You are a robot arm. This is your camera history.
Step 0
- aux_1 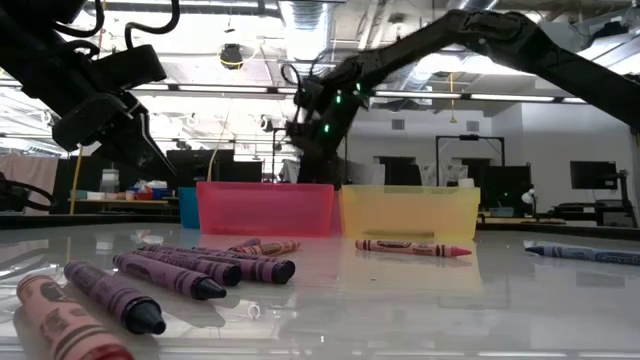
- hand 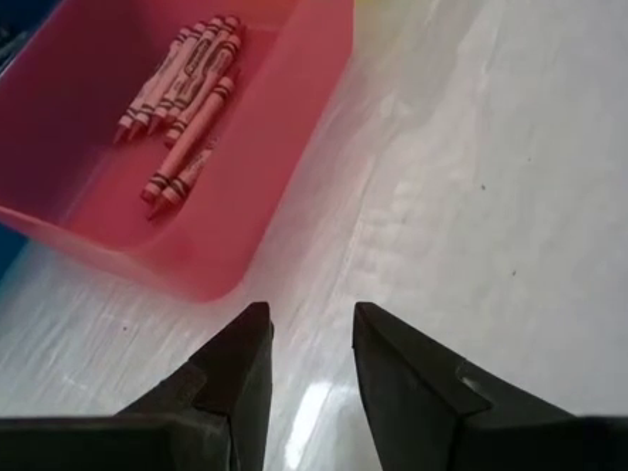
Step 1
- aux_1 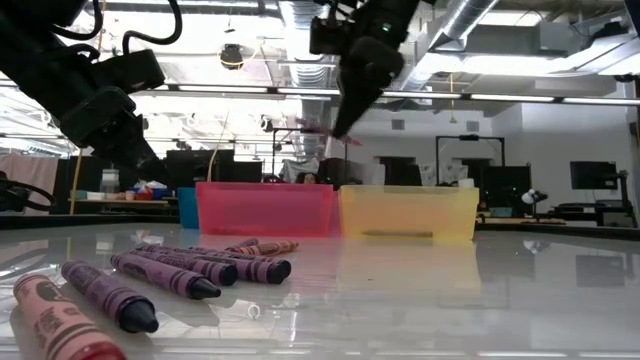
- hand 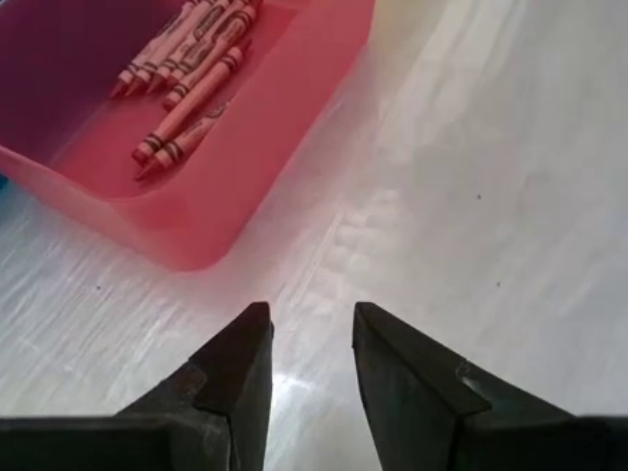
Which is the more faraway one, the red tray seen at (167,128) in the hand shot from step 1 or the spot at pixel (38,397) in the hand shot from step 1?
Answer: The red tray seen at (167,128) in the hand shot from step 1, I'd say.
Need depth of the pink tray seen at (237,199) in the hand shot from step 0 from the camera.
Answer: Estimated at 0.166 m.
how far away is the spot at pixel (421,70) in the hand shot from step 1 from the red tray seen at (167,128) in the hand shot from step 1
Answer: Close to 0.130 m.
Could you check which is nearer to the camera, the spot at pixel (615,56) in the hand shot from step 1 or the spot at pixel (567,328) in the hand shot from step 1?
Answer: The spot at pixel (567,328) in the hand shot from step 1 is the nearer one.
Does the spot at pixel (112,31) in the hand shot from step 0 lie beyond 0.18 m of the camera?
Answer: yes
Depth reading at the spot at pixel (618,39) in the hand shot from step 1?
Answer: Estimated at 0.243 m.
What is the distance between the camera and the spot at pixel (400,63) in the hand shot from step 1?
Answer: Somewhere near 0.243 m.
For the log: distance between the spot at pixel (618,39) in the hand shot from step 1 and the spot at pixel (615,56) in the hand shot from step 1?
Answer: I get 0.013 m.
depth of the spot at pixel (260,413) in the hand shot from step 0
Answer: About 0.082 m from the camera.
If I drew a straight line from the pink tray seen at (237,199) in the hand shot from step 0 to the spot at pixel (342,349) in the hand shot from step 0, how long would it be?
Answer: About 0.069 m.
